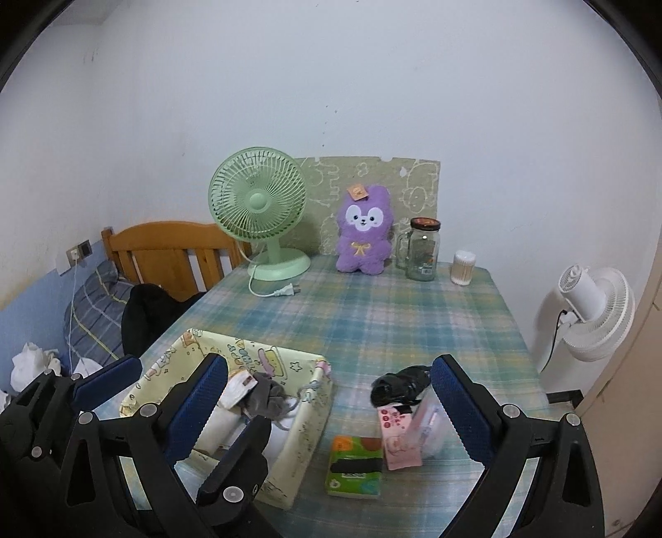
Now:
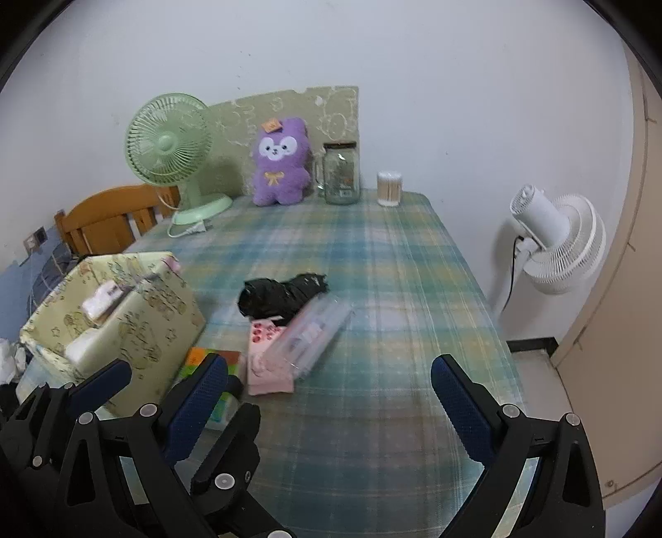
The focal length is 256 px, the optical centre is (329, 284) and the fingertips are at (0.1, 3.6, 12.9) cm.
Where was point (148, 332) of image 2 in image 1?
[310, 431]
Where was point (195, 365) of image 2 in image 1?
[344, 450]
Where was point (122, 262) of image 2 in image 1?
[250, 350]
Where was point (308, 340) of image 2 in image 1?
[435, 428]
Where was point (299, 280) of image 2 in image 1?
[415, 373]
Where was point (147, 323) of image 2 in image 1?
[311, 425]
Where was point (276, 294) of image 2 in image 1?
[404, 389]
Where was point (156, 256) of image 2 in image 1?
[303, 356]
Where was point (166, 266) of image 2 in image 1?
[322, 371]
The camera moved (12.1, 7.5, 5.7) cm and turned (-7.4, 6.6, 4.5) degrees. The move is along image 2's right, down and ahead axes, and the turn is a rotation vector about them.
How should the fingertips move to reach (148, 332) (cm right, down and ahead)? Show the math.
In image 1: (310, 431)
Lens distortion: too large to triangulate
Depth by eye ≈ 17.6 cm
Right of the camera ≈ -15.5 cm
Down from the camera ≈ 4.0 cm
Offset = (right, down, depth) - fingertips = (-15.5, 4.0, 17.6) - (0.1, 3.6, 12.9) = (-15.6, 0.4, 4.7) cm
Between the fingers? no
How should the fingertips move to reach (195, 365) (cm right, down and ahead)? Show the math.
In image 1: (344, 450)
Lens distortion: too large to triangulate
Depth by eye ≈ 19.9 cm
Right of the camera ≈ -12.0 cm
Down from the camera ≈ 7.2 cm
Offset = (right, down, depth) - fingertips = (-12.0, 7.2, 19.9) - (0.1, 3.6, 12.9) = (-12.1, 3.6, 7.0) cm
Between the fingers? no
